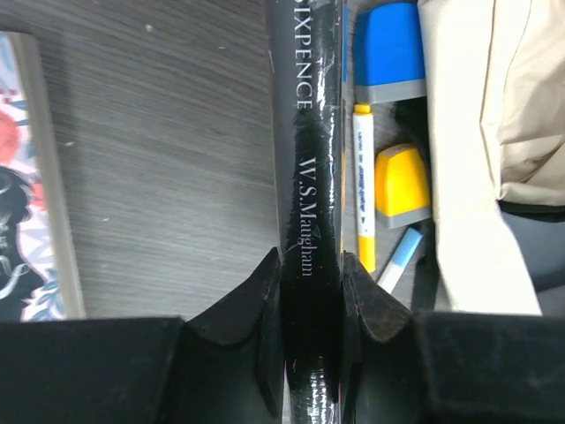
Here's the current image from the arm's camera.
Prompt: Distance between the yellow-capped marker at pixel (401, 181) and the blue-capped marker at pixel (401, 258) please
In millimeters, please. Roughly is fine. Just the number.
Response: 71

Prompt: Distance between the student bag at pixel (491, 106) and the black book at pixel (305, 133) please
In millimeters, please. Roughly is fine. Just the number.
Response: 200

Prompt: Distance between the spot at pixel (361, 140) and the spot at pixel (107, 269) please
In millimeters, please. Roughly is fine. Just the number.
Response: 176

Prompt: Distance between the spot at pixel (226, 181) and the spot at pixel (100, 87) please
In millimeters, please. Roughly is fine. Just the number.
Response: 83

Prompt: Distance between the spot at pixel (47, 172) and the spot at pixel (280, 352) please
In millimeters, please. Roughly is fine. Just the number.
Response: 155

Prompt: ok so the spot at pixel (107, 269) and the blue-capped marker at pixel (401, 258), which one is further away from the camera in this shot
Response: blue-capped marker at pixel (401, 258)

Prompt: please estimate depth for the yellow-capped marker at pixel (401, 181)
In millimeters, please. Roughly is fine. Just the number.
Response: 246

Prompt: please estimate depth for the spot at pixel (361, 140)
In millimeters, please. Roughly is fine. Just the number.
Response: 238

